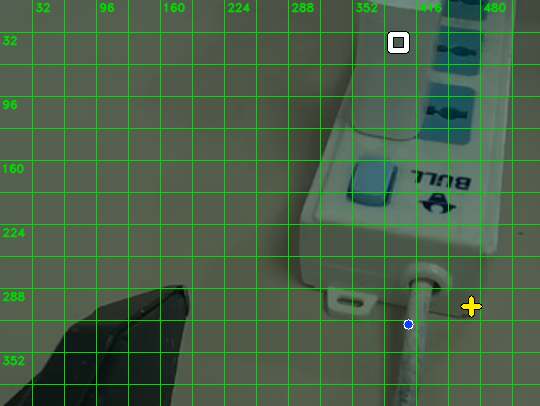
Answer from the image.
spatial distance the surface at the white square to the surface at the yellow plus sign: 8.2 cm
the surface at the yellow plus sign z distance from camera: 19.2 cm
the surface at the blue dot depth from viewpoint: 18.3 cm
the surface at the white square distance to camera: 18.1 cm
